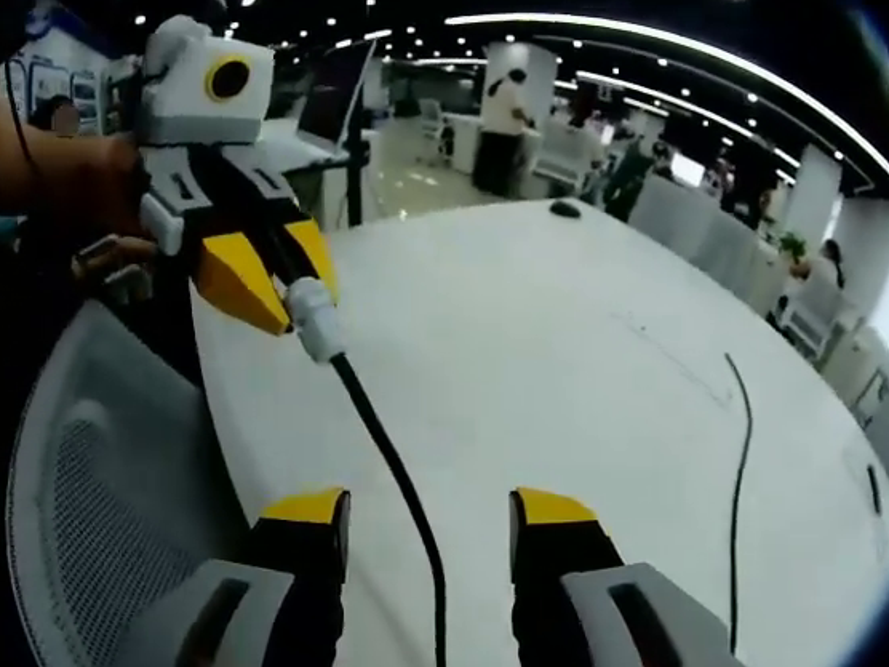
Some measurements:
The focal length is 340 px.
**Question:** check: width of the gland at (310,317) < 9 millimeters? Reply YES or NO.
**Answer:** NO.

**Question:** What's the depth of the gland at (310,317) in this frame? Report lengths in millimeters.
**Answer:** 129 millimeters.

